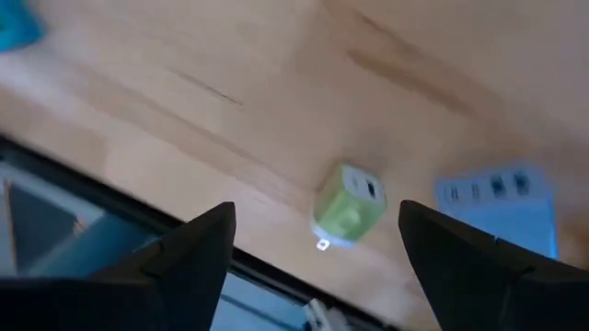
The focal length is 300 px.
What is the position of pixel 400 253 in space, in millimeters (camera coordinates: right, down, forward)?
(72, 60, 200)

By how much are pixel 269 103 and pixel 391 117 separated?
63 millimetres

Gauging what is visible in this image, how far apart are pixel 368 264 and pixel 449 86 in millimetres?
134

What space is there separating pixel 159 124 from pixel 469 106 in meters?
0.171

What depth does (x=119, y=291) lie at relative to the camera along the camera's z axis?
1.83 inches

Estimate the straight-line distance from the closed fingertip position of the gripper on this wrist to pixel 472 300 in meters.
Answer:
0.052

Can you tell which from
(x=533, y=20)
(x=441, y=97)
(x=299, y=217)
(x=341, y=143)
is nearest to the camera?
(x=533, y=20)

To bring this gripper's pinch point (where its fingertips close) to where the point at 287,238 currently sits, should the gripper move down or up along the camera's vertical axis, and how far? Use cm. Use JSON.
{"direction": "down", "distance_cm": 3.6}

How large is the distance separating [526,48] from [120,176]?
0.252 meters

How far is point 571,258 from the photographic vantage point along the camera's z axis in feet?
0.561

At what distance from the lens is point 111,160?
0.214 meters

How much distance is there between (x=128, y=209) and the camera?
0.235 metres

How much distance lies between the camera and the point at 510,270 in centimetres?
5.9

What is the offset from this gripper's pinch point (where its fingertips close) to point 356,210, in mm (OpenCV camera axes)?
(22, 5, 45)

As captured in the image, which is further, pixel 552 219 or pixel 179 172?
pixel 179 172

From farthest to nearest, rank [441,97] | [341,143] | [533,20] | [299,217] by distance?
[299,217] → [341,143] → [441,97] → [533,20]

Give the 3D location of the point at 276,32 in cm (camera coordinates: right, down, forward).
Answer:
(-0.8, -6.1, 13.8)

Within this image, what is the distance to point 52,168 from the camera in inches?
9.06

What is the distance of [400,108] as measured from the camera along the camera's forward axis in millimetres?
145

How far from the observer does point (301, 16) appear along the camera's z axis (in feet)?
0.432

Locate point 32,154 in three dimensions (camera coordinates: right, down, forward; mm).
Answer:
(-202, -7, 229)

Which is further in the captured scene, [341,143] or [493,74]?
[341,143]

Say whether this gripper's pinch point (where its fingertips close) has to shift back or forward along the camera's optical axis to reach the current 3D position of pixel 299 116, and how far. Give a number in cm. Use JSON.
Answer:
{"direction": "forward", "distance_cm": 5.1}

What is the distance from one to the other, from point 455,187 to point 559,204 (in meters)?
0.056

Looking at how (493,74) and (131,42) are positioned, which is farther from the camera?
(131,42)

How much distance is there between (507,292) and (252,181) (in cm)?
15.2

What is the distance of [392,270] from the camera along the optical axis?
0.212 metres
